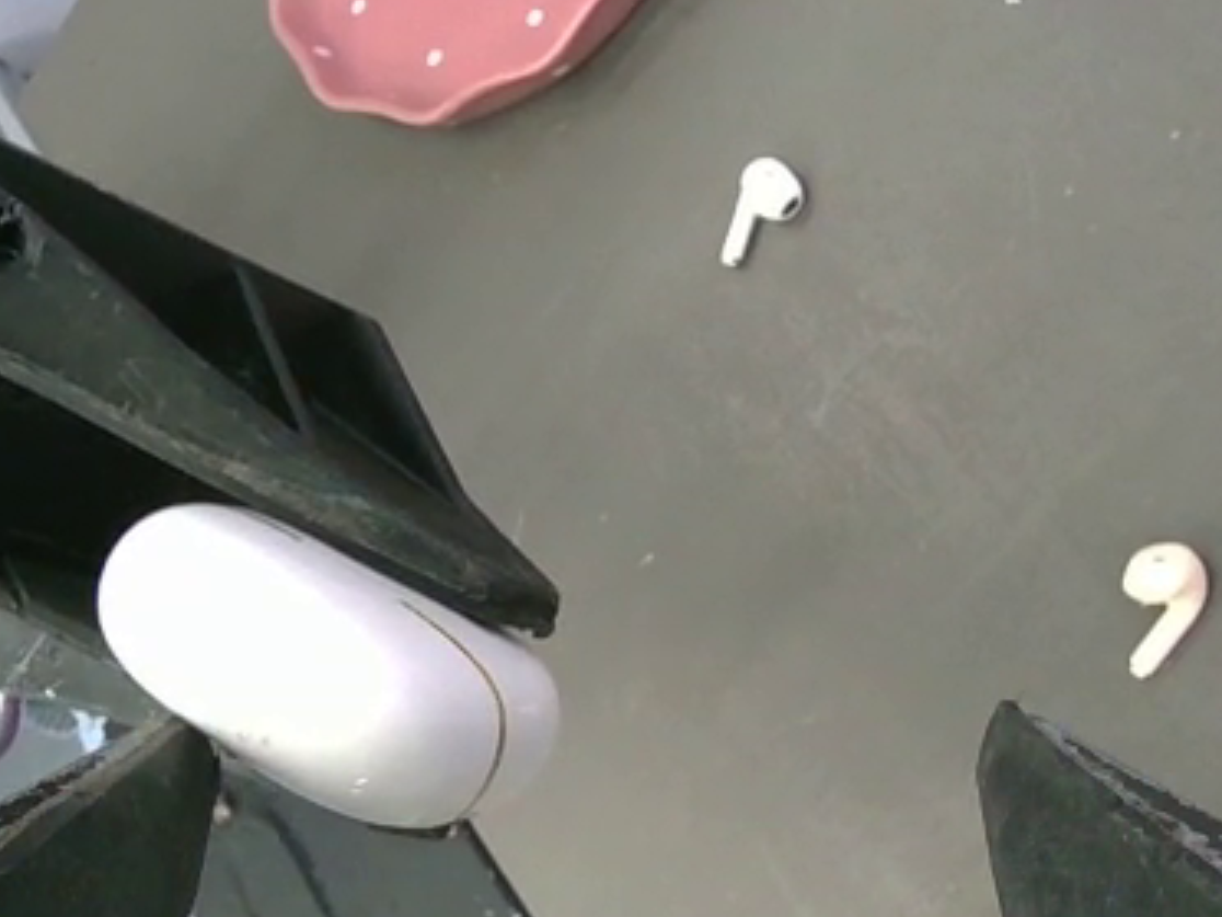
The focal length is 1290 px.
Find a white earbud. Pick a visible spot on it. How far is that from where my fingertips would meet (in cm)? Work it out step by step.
Where the fingertips would meet: at (597, 744), depth ≈ 14.9 cm
White earbud: at (1167, 576), depth ≈ 29.7 cm
Forward = object depth − fingertip depth = 29.7 − 14.9 = 14.8 cm
Right of the fingertips ≈ 12.8 cm
Down from the fingertips ≈ -1.8 cm
Straight-line distance = √(forward² + right² + down²) = √(14.8² + 12.8² + (-1.8)²) = 19.6 cm
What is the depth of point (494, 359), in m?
0.432
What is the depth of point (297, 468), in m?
0.157
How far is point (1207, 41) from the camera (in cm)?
31.9
